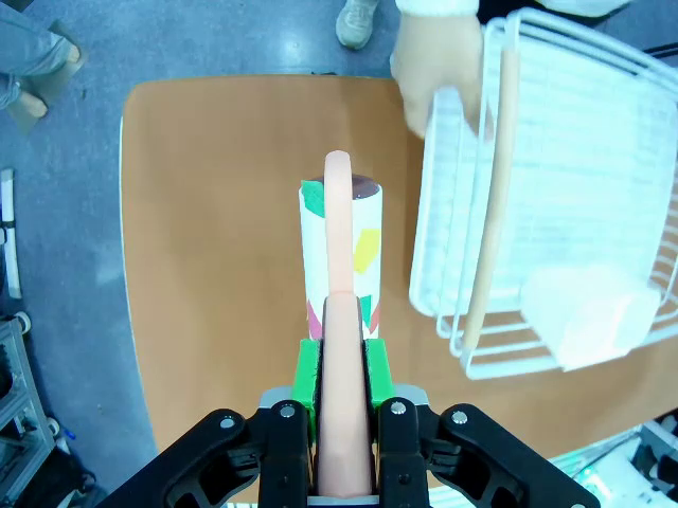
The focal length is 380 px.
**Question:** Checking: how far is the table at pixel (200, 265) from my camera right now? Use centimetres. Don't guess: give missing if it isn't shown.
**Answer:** 42.6 centimeters

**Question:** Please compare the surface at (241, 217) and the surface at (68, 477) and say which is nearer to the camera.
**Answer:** The surface at (241, 217)

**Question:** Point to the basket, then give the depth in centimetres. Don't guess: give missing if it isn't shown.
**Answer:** (552, 158), 40.0 centimeters

